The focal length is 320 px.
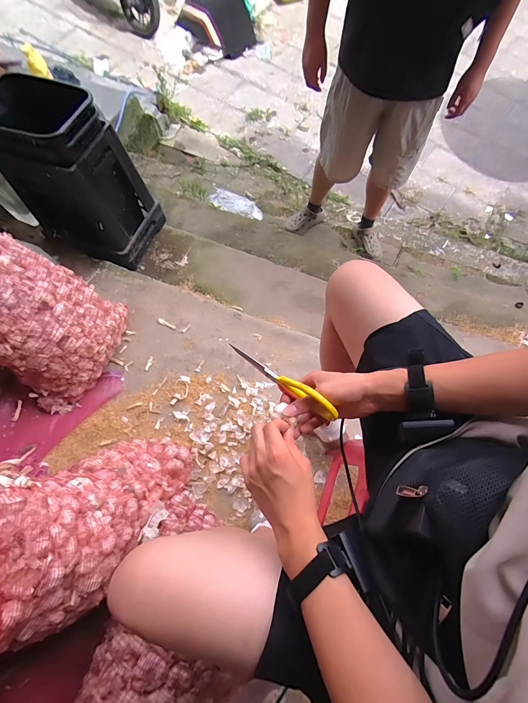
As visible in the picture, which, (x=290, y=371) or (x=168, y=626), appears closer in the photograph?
(x=168, y=626)

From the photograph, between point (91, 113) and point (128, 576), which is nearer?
point (128, 576)

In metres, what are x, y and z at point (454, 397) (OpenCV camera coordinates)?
(0.252, 0.062, 0.394)

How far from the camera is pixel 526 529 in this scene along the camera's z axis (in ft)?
0.856

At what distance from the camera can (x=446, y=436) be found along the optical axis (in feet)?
1.338

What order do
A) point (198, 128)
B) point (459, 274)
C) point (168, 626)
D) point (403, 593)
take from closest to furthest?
point (403, 593), point (168, 626), point (459, 274), point (198, 128)

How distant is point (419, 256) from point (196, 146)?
1.780 m

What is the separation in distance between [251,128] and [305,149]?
450 millimetres

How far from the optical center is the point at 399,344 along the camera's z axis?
1.504 ft

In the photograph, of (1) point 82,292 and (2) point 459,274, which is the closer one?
(1) point 82,292

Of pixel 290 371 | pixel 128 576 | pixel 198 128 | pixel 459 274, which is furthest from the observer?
pixel 198 128

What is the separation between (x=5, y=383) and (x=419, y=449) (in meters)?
1.230

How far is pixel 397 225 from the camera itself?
6.364 ft

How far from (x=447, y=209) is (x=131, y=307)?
1.945 metres

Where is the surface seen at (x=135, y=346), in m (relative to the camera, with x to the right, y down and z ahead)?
(-0.448, -0.010, 1.212)

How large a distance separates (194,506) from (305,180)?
7.009 ft

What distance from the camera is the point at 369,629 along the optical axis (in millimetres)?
299

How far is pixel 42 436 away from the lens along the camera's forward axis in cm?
106.8

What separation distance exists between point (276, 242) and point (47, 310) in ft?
3.363

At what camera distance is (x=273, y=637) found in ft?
1.128

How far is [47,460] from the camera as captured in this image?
104.0 cm

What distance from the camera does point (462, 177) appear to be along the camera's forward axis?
6.773 ft

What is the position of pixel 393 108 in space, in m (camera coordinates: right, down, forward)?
(0.431, -0.781, 1.054)
